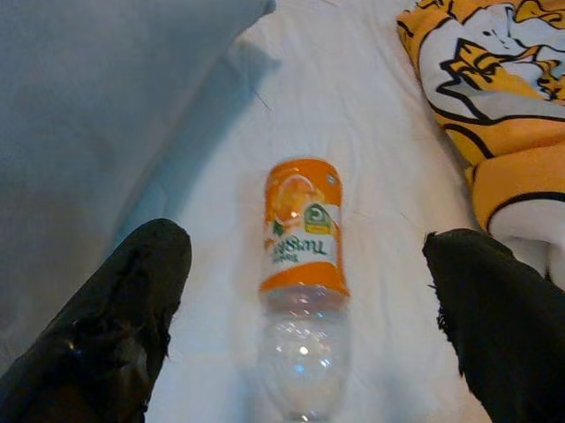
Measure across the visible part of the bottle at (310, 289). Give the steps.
Real size ≈ 5.1 cm
Opposite edges: (259, 289), (348, 289)
Size in the image = 348 - 259 = 89 px
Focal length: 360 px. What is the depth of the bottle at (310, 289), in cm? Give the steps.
Distance from the camera = focal length × real size / size in the image = 360 × 5.1 / 89 = 20.6 cm
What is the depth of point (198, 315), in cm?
22.7
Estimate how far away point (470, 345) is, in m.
0.08
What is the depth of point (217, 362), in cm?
21.4
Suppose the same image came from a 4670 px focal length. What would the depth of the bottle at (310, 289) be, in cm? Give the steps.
Distance from the camera = focal length × real size / size in the image = 4670 × 5.1 / 89 = 267.6 cm
